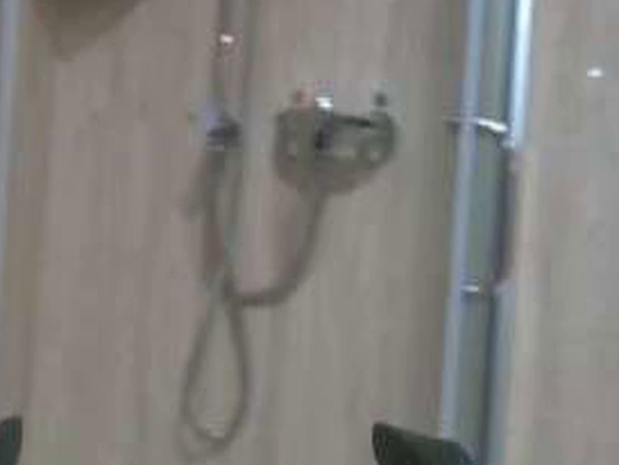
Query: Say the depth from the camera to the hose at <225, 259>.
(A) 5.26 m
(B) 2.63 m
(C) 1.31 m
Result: (C) 1.31 m
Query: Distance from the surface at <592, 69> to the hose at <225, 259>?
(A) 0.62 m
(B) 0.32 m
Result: (A) 0.62 m
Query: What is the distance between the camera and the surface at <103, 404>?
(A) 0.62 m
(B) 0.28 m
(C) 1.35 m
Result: (C) 1.35 m
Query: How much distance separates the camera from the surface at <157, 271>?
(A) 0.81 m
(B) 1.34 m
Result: (B) 1.34 m
